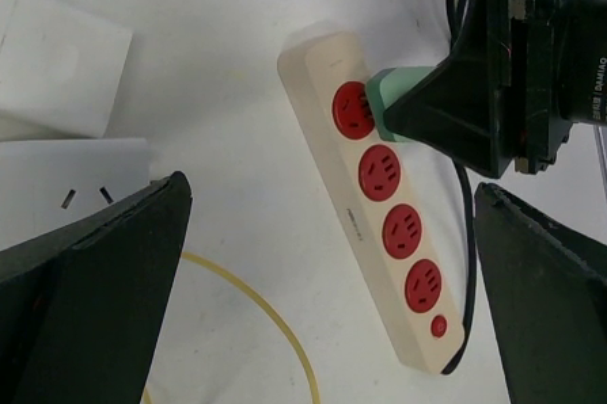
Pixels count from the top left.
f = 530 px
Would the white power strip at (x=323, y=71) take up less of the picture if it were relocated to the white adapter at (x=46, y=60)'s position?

no

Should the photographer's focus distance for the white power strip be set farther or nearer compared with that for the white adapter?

farther

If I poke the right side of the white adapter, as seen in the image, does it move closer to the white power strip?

no

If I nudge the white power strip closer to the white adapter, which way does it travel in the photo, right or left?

left

